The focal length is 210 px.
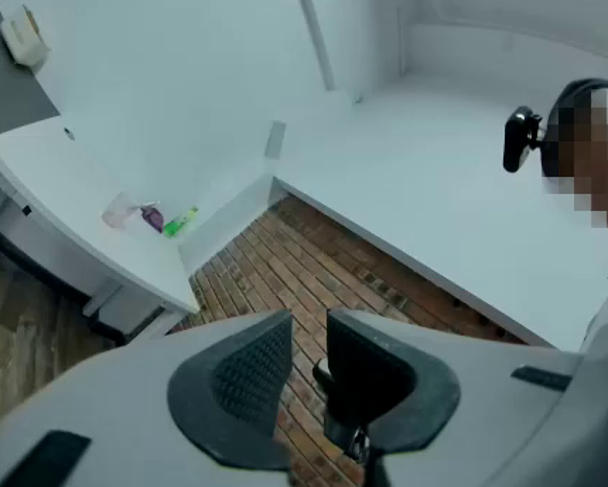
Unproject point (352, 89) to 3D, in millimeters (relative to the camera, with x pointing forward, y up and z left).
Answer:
(1221, 1051, -347)

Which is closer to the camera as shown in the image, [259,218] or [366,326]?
[366,326]

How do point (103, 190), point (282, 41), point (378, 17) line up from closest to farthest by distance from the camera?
1. point (103, 190)
2. point (282, 41)
3. point (378, 17)

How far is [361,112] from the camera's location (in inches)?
48.99

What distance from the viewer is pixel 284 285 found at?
0.905 metres

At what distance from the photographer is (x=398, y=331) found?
0.087 m

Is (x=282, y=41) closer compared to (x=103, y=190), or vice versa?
(x=103, y=190)

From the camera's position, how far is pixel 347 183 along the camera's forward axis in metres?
0.929

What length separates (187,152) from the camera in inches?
35.14

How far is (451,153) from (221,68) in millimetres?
1162

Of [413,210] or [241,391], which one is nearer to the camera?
[241,391]

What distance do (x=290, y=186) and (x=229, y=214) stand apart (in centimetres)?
35.5

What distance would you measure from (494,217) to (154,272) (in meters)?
1.167

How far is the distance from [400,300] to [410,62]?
6.405 ft

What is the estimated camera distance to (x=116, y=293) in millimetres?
934

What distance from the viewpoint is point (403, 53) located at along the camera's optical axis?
1259 millimetres

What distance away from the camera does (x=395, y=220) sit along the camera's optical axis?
0.750 m

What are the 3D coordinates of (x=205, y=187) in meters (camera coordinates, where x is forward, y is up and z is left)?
(1.052, 0.289, 0.529)

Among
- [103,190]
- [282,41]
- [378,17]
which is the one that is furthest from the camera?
[378,17]

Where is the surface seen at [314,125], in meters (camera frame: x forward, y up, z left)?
(1.108, 0.679, -0.063)

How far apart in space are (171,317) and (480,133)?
5.269 ft

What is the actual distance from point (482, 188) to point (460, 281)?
410 mm

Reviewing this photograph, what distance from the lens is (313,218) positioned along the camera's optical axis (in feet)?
3.485
